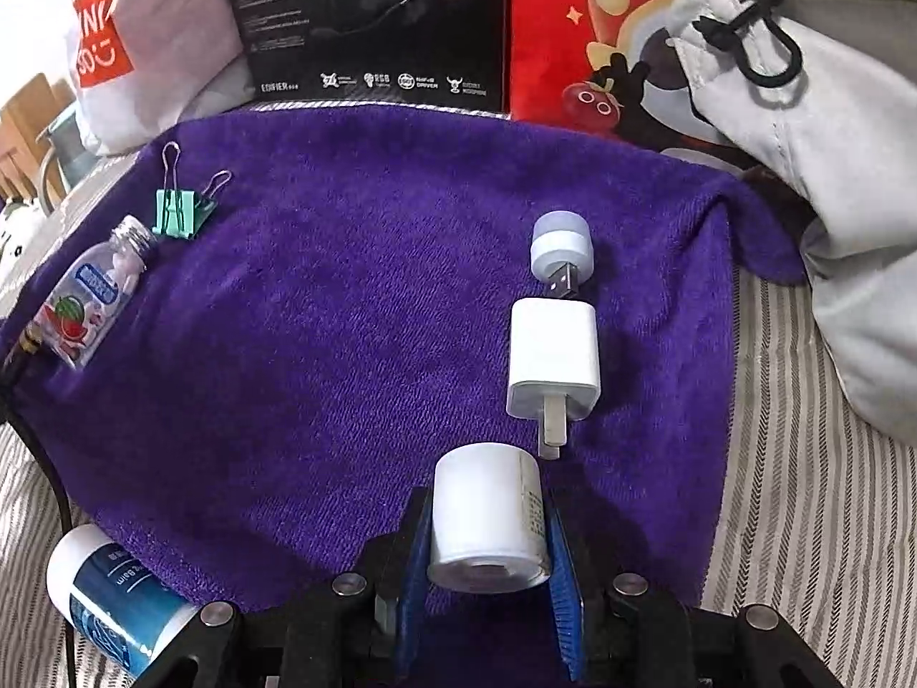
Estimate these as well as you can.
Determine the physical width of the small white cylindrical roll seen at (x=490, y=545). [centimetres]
2.7

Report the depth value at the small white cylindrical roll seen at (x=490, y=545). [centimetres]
9.2

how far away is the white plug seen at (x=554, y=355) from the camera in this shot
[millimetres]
120

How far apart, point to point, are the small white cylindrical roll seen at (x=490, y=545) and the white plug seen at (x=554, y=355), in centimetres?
5.4

